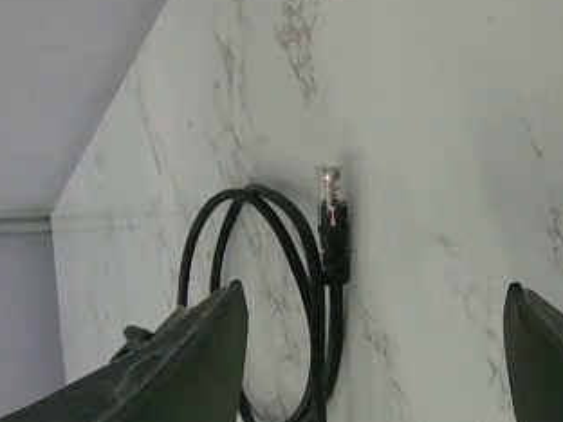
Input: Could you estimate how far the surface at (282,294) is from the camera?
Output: Close to 13.1 inches.
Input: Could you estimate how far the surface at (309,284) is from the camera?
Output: Close to 11.0 inches.
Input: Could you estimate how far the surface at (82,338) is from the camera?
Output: Close to 32.0 inches.
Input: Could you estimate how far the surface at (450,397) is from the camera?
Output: Close to 8.7 inches.
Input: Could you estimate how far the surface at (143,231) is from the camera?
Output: Close to 21.9 inches.
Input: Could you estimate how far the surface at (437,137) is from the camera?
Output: Close to 8.7 inches.
